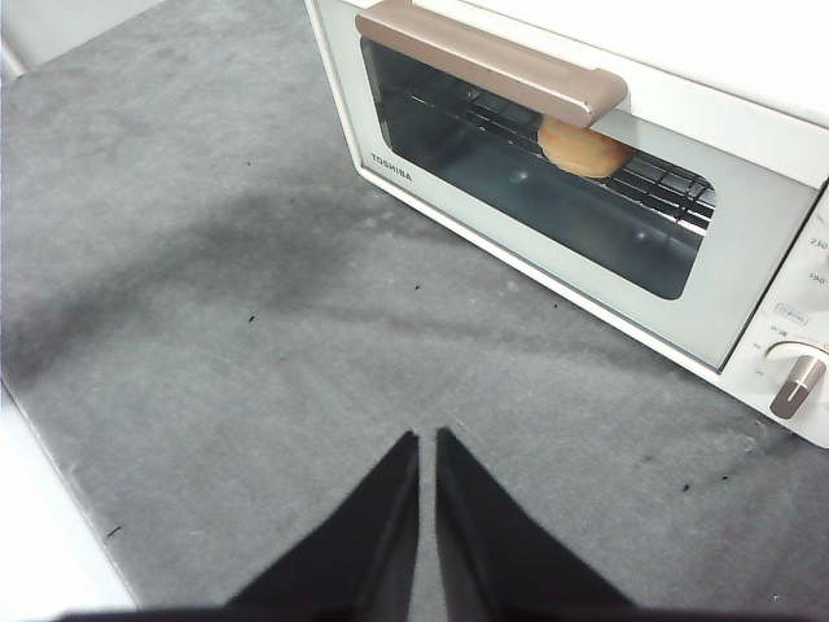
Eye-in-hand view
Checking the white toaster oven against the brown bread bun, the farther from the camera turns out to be the white toaster oven.
